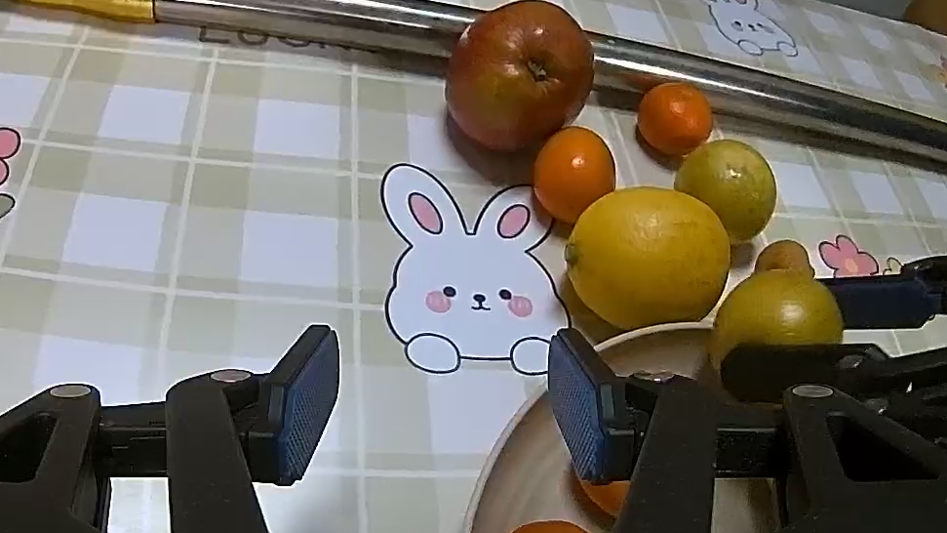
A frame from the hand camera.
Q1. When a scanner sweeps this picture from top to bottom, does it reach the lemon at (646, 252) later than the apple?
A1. yes

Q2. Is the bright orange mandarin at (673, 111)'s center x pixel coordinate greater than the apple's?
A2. yes

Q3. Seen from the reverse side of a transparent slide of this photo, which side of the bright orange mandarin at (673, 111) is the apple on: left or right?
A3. right

